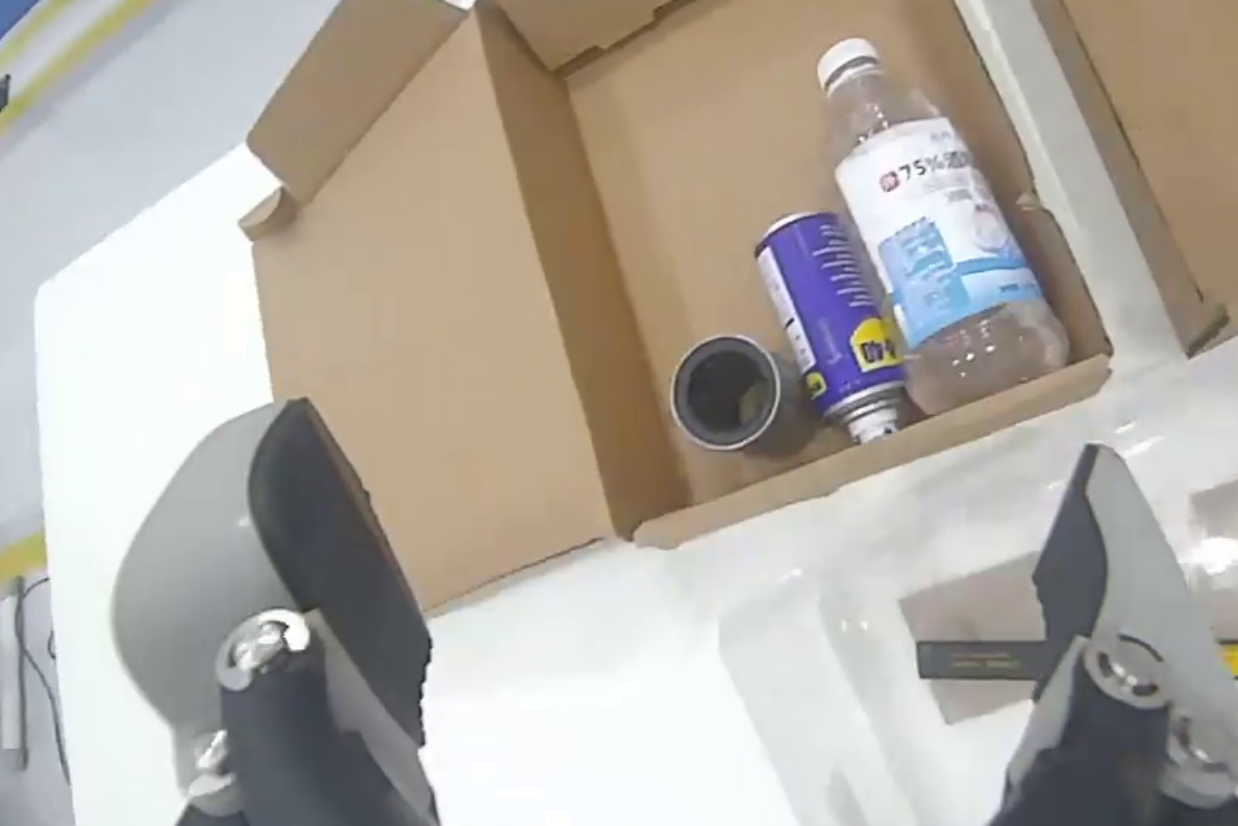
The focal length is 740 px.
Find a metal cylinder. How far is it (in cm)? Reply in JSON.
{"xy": [736, 396], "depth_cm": 33.7}
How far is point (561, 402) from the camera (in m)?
0.356
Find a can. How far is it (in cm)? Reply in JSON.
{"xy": [852, 375], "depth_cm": 32.4}
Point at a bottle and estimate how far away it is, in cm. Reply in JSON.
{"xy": [969, 307], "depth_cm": 28.7}
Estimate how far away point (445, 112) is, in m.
0.419
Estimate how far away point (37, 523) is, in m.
1.906
